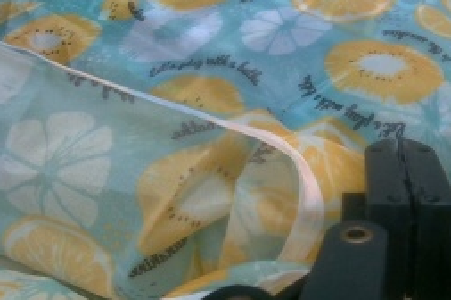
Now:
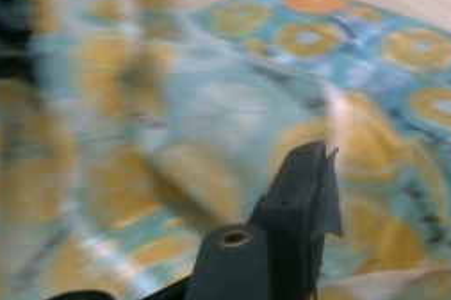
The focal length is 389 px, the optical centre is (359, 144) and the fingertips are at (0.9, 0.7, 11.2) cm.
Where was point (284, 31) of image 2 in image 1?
out of view
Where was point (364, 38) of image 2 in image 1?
out of view
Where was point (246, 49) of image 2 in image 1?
[107, 7]
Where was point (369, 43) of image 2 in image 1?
out of view
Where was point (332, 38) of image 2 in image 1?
out of view
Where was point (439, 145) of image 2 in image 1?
[364, 126]
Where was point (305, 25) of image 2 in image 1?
out of view
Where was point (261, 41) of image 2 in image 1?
out of view
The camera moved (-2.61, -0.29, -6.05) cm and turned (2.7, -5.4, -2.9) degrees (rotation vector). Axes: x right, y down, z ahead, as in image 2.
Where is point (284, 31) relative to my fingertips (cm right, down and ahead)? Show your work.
In image 1: out of view, so can't triangulate
Depth by eye: about 28.5 cm
Right of the camera = (x - centre x) * depth / focal length = (284 - 359) * 28.5 / 389 = -5.5 cm
Down from the camera = (y - centre y) * depth / focal length = (31 - 144) * 28.5 / 389 = -8.3 cm
Offset = (right, down, depth) - fingertips = (-5.5, -8.3, 28.5) - (0.9, 0.7, 11.2) = (-6.4, -9.0, 17.3) cm
Would the fingertips close on that exact spot? no
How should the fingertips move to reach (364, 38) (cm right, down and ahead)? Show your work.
In image 1: out of view, so can't triangulate
Depth by eye: about 27.4 cm
Right of the camera = (x - centre x) * depth / focal length = (364 - 359) * 27.4 / 389 = 0.4 cm
Down from the camera = (y - centre y) * depth / focal length = (38 - 144) * 27.4 / 389 = -7.5 cm
Offset = (right, down, depth) - fingertips = (0.4, -7.5, 27.4) - (0.9, 0.7, 11.2) = (-0.5, -8.2, 16.2) cm
Would the fingertips close on that exact spot? no
